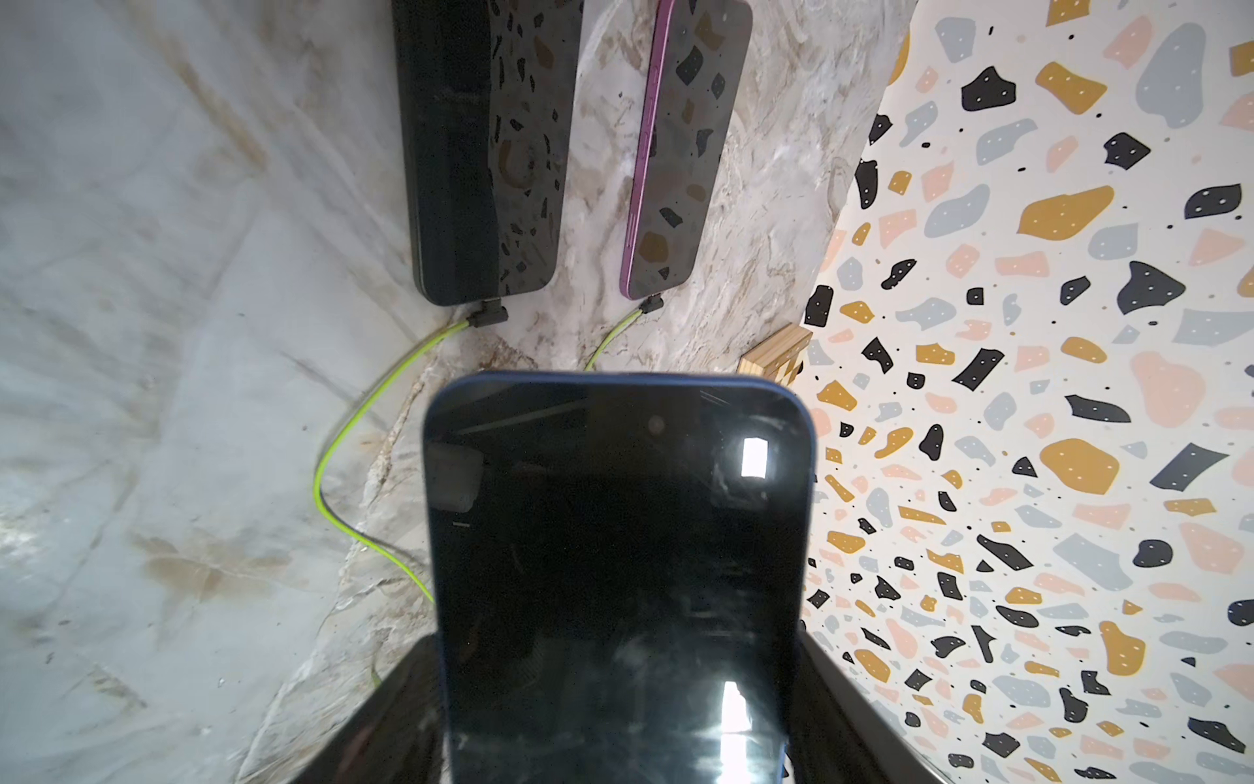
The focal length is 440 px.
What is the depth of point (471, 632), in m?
0.077
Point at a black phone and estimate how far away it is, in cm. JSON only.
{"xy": [620, 494], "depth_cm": 7.3}
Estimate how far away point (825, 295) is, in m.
0.594
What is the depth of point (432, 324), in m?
0.200
